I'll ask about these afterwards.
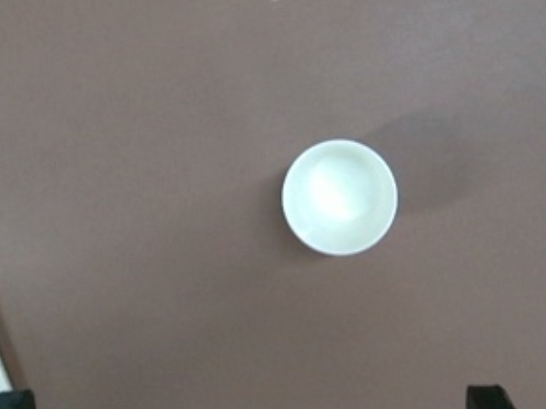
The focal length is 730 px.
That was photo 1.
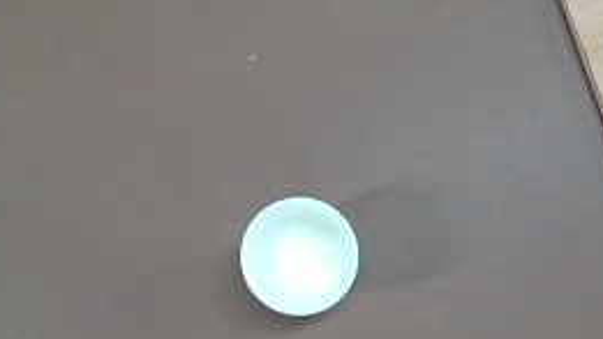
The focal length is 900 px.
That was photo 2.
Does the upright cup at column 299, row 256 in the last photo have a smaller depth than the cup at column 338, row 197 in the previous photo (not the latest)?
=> no
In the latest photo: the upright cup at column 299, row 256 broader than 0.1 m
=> no
